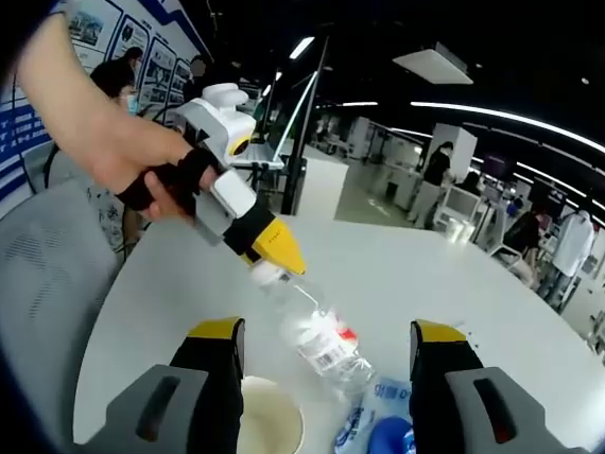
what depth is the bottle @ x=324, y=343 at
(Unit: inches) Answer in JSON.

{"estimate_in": 6.7}

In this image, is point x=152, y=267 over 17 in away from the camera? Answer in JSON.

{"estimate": false}

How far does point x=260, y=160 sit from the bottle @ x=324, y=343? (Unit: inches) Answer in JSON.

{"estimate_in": 17.4}

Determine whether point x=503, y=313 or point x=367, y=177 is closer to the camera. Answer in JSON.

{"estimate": "point x=503, y=313"}

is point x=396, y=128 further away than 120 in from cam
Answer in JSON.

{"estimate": true}

